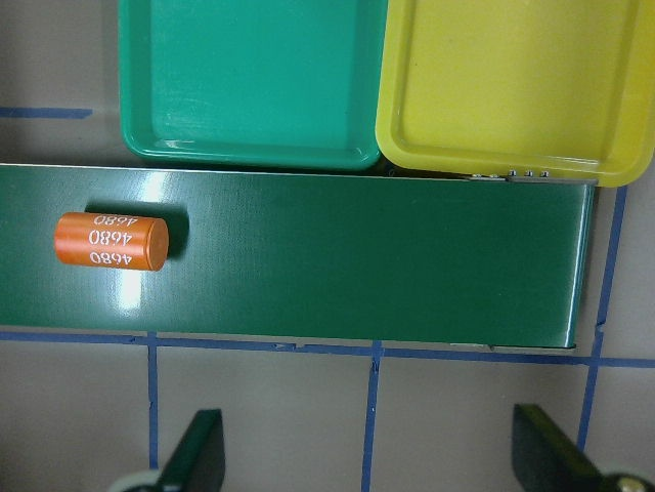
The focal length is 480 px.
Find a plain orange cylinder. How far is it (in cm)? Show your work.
Position in the image: (89, 240)
Edges: (109, 266), (113, 214)
Apparent size = sqrt((113 - 109)**2 + (266 - 214)**2) = 52 px
Actual size ~ 4.5 cm
Distance from the camera = focal length * actual size / apparent size = 480 * 4.5 / 52 = 41.5 cm
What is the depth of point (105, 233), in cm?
40.0
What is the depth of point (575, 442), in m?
0.534
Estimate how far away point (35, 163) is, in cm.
48.7
